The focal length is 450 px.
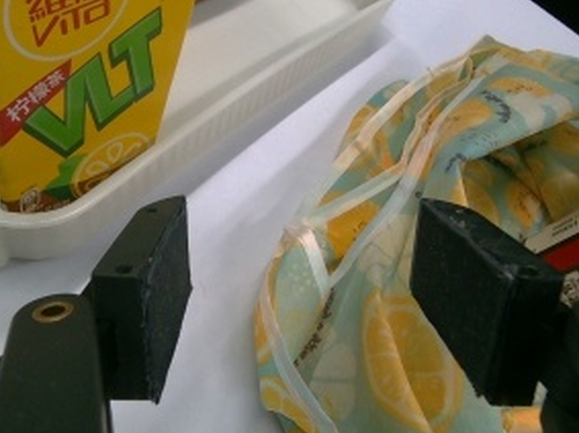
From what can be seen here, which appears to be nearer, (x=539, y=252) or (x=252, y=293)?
(x=252, y=293)

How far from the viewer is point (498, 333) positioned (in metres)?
0.075

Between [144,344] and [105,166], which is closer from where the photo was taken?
[144,344]

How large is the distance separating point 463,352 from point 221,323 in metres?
0.113

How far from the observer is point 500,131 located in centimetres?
17.6

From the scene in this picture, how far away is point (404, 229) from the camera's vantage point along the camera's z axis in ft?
0.580

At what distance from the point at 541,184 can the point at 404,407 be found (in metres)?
0.227

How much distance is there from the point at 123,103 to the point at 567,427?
0.472ft

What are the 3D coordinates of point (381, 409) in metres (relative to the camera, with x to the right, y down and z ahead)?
(0.028, 0.060, 0.138)

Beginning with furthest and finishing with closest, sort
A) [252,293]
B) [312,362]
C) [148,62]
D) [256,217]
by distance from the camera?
[256,217] → [252,293] → [312,362] → [148,62]

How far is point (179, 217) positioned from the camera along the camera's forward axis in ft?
0.302

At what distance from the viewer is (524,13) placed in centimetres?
46.7

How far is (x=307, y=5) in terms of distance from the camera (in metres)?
0.321

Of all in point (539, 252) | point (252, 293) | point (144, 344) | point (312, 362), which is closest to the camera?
point (144, 344)

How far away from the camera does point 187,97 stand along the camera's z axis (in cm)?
23.2

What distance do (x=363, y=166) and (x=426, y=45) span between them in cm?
18.6

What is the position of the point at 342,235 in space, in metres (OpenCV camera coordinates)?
(0.024, 0.009, 0.203)

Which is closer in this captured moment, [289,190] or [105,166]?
[105,166]

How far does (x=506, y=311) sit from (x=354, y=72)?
258 mm

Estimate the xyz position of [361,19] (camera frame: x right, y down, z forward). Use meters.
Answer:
(0.043, -0.120, 0.274)

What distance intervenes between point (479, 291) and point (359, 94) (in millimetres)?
234

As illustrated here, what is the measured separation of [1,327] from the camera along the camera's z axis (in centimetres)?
14.6

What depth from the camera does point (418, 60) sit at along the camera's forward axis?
1.136 ft
